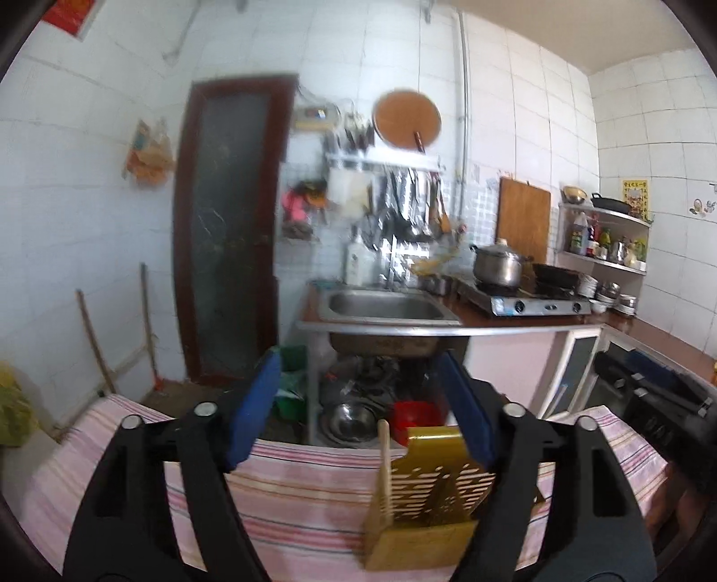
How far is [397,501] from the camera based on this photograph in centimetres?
22.4

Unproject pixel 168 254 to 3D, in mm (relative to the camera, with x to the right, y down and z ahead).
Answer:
(-1093, -177, 1314)

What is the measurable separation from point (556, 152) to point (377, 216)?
4.599ft

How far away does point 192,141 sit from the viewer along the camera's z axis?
3.887 ft

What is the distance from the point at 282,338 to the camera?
1477 mm

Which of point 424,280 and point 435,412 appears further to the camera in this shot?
point 424,280

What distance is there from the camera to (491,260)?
1.093 meters

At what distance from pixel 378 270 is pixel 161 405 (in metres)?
1.503

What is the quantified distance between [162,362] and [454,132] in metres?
2.281

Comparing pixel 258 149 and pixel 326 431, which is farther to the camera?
pixel 258 149

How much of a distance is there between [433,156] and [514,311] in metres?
0.887

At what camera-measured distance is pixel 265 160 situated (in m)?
1.261

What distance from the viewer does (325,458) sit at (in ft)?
1.108

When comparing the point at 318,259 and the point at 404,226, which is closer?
the point at 404,226

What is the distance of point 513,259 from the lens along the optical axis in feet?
3.441

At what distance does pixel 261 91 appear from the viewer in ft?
3.795

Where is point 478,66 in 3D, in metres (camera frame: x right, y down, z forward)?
(0.748, -1.370, 1.199)

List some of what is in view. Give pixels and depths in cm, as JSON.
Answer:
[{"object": "yellow basket", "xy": [430, 497], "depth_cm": 22.3}, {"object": "striped tablecloth", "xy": [296, 488], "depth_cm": 27.7}, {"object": "sink", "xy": [386, 309], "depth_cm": 108.2}]
